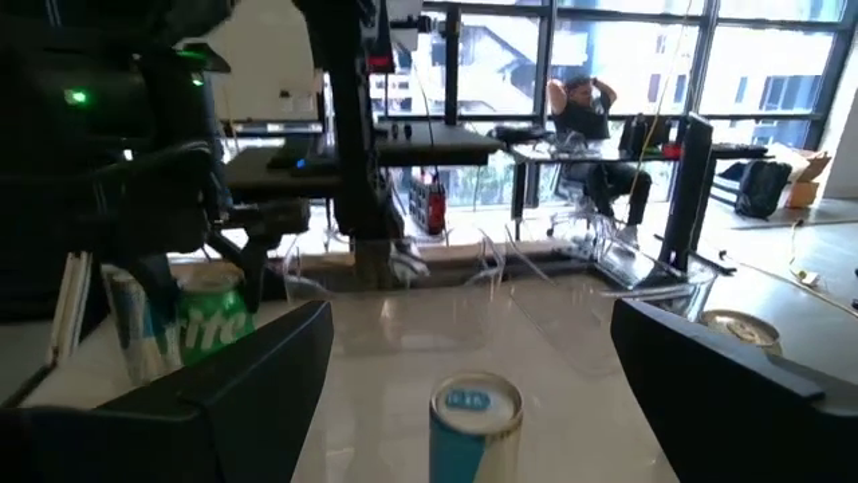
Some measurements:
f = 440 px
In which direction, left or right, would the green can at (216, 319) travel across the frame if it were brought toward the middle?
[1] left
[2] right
[2] right
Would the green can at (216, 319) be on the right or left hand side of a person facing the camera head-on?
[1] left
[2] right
[2] right
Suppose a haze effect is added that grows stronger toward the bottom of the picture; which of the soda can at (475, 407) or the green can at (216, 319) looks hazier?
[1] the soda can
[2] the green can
[1] the soda can
